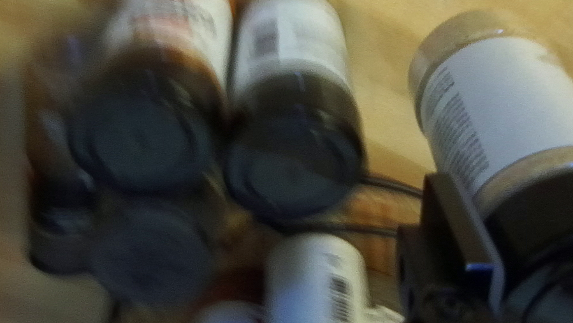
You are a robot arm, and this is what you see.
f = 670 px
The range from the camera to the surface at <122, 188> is 7.9 inches.
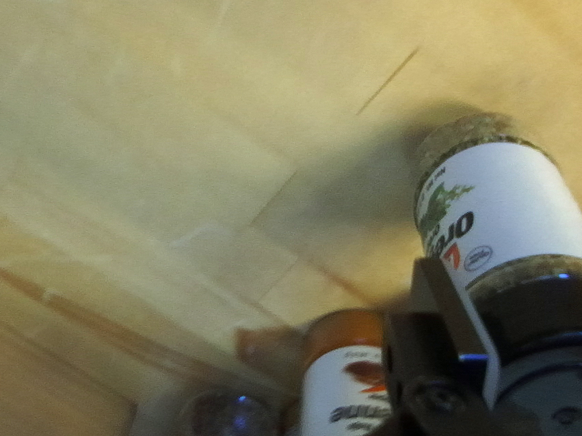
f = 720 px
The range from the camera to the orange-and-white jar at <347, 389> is 9.6 inches.
